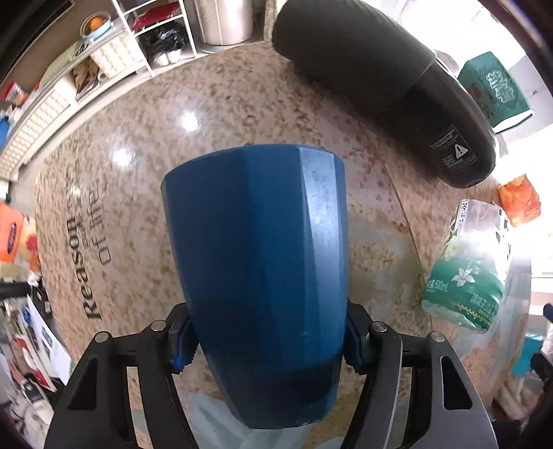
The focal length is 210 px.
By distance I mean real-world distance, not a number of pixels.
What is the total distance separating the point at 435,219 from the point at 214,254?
0.547 ft

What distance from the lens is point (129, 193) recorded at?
0.409 feet

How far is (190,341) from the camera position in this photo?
78 mm

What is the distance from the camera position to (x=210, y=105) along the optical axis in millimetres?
133

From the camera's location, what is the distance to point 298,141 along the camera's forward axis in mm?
133

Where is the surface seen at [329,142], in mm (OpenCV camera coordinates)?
(40, -60, 134)

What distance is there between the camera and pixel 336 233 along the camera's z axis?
0.068 metres

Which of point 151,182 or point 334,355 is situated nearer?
point 334,355

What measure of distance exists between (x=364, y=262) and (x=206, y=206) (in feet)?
0.355

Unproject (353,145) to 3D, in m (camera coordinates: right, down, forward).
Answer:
(0.058, -0.060, 0.135)

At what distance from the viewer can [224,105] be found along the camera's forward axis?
13.3 cm

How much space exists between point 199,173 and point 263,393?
8.9 centimetres

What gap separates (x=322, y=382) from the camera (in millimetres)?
72

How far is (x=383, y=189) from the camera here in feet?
0.438

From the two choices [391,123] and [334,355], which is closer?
[334,355]

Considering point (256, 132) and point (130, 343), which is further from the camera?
point (256, 132)

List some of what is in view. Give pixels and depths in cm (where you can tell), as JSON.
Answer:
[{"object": "black flask", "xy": [387, 79], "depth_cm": 8.5}, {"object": "dark blue faceted cup", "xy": [263, 276], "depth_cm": 6.3}, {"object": "green-label bottle", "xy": [467, 273]}, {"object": "round stone table", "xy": [138, 145], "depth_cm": 12.8}]

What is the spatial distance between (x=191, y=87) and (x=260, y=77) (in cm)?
5.6
